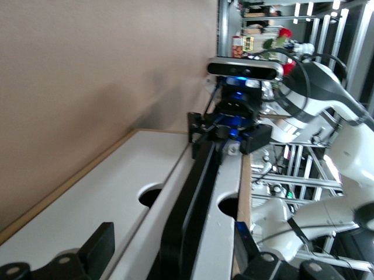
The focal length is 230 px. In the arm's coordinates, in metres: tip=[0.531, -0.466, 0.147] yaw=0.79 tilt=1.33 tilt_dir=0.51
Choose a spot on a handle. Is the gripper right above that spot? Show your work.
Handle: pixel (187, 216)
Spot straight below the gripper: (11, 200)
Error right in the image: about 0.000 m
Error up in the image: about 0.013 m (measured parallel to the ground, though from here the point appears below the landing spot)
Image right, in the arm's axes = (cos(yaw), sin(yaw)) = (cos(0.79), sin(0.79)) = (0.704, 0.710)
Image up, in the arm's axes = (-sin(yaw), cos(yaw)) = (-0.710, 0.704)
Move = error right * image right + error up * image up = 0.000 * (0.704, 0.710) + 0.013 * (-0.710, 0.704) = (-0.009, 0.009) m
Goal = tip + move = (0.531, -0.466) + (-0.009, 0.009) = (0.522, -0.457) m
Distance to move = sqrt((-0.009)^2 + 0.009^2) = 0.013 m
Lined up (within 0.02 m)? 0.013 < 0.02, so yes
